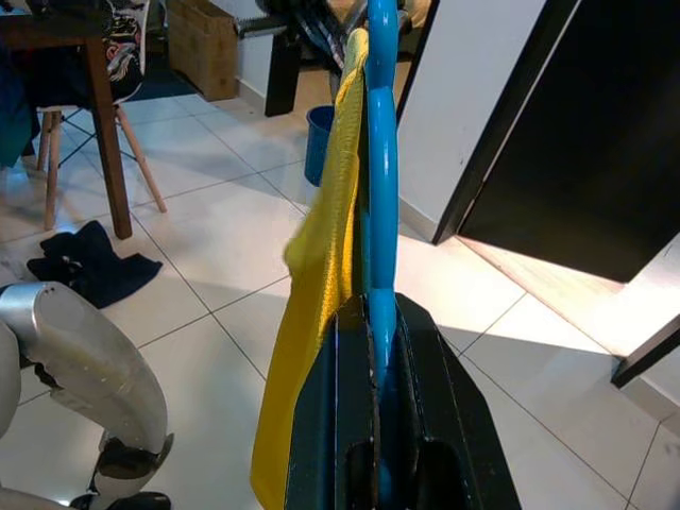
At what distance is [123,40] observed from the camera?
987 mm

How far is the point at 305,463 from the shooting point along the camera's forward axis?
0.06 meters

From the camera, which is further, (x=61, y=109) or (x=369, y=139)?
(x=61, y=109)

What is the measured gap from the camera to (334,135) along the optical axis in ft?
0.48

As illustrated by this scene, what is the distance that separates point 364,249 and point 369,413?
0.05 metres

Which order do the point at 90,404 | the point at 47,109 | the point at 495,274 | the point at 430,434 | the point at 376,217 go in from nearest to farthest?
the point at 430,434, the point at 376,217, the point at 90,404, the point at 47,109, the point at 495,274

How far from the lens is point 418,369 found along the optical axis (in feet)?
0.24

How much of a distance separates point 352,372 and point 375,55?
0.07 m

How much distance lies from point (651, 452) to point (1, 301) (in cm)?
138.4

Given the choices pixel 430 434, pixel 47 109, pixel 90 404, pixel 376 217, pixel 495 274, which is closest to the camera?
pixel 430 434

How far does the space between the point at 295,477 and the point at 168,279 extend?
47.93 inches

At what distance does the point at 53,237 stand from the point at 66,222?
0.10m

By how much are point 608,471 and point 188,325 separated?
1.09m

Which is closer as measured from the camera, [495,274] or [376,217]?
[376,217]

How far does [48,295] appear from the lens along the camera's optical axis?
43.4cm

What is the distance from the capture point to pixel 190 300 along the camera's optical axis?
3.776 ft

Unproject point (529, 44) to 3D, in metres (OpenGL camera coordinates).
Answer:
(0.490, 0.514, -1.093)

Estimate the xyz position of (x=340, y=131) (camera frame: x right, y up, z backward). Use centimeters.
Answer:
(0.1, 3.2, -12.0)

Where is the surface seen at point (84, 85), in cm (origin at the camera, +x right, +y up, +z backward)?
(-59.9, 37.4, -100.7)

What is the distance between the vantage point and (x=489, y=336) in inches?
49.12

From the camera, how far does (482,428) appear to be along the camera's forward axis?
67 millimetres

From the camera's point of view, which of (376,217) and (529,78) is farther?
(529,78)

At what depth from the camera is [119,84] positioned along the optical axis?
103.6 centimetres
